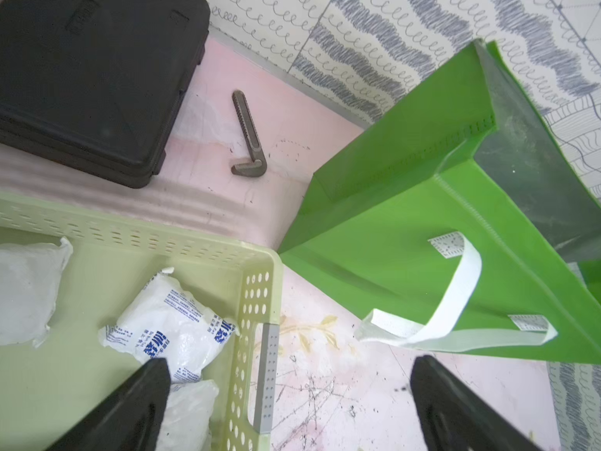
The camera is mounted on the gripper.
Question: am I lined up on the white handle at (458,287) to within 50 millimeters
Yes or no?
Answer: No.

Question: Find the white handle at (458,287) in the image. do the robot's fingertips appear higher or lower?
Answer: Lower.

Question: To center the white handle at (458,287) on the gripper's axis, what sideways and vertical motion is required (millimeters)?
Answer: Right by 113 millimeters / down by 27 millimeters.

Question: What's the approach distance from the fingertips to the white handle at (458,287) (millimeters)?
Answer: 76 millimeters.

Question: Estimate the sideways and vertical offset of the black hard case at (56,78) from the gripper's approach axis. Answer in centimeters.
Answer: Left by 20.3 centimeters / up by 9.2 centimeters.

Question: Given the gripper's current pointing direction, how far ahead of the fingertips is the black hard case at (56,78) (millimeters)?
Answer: 192 millimeters.

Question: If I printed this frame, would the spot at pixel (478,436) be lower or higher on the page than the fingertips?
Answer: Lower.

